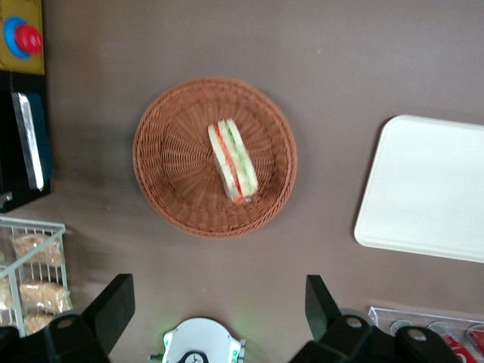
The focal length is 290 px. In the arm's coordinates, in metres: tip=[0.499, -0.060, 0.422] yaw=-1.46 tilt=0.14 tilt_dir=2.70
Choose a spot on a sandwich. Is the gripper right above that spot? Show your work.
Sandwich: pixel (232, 160)
Spot straight below the gripper: (250, 159)
Gap right in the picture ≈ -0.028 m
Gap up in the picture ≈ -0.001 m
Picture right, in the arm's axes = (cos(yaw), sin(yaw)) = (cos(-1.46), sin(-1.46)) = (0.111, -0.994)
Picture up, in the arm's axes = (-sin(yaw), cos(yaw)) = (0.994, 0.111)
Move = gap right · picture right + gap up · picture up = -0.028 · (0.111, -0.994) + (-0.001) · (0.994, 0.111) = (-0.004, 0.028) m
New position = tip + move = (0.499, -0.060) + (-0.004, 0.028) = (0.495, -0.032) m
Length of the move = √((-0.004)² + 0.028²) = 0.028 m
Lined up (within 0.02 m)? 0.028 ≥ 0.02, so no
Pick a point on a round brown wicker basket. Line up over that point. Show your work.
Round brown wicker basket: pixel (177, 174)
Spot straight below the gripper: (250, 159)
Gap right in the picture ≈ -0.146 m
Gap up in the picture ≈ -0.044 m
Picture right, in the arm's axes = (cos(yaw), sin(yaw)) = (cos(-1.46), sin(-1.46)) = (0.111, -0.994)
Picture up, in the arm's axes = (-sin(yaw), cos(yaw)) = (0.994, 0.111)
Move = gap right · picture right + gap up · picture up = -0.146 · (0.111, -0.994) + (-0.044) · (0.994, 0.111) = (-0.060, 0.140) m
New position = tip + move = (0.499, -0.060) + (-0.060, 0.140) = (0.439, 0.080) m
Length of the move = √((-0.060)² + 0.140²) = 0.152 m
Lined up before the move (within 0.02 m)? 0.152 ≥ 0.02, so no
